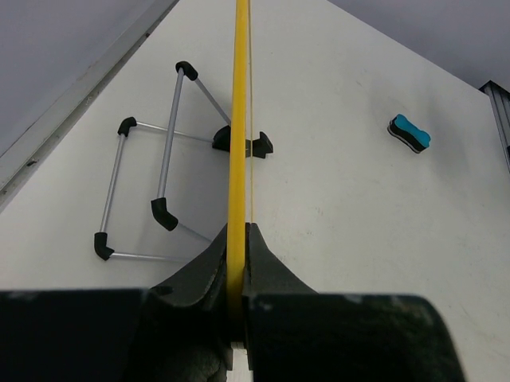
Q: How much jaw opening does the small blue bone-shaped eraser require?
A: 0.03 m
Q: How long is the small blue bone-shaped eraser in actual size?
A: 0.08 m
